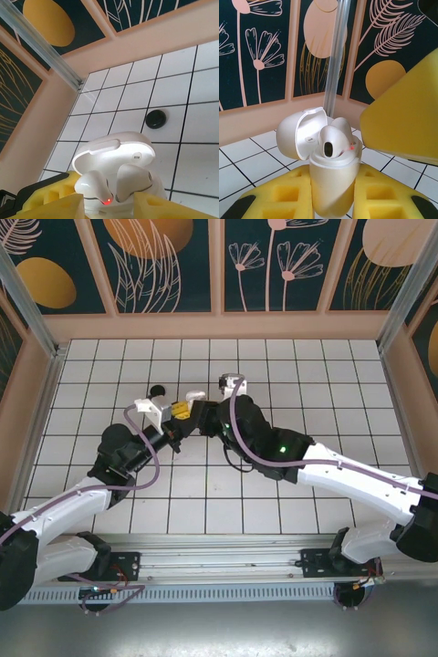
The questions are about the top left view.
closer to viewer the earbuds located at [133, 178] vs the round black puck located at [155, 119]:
The earbuds.
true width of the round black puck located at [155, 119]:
5 cm.
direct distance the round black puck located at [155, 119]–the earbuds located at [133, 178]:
40 cm.
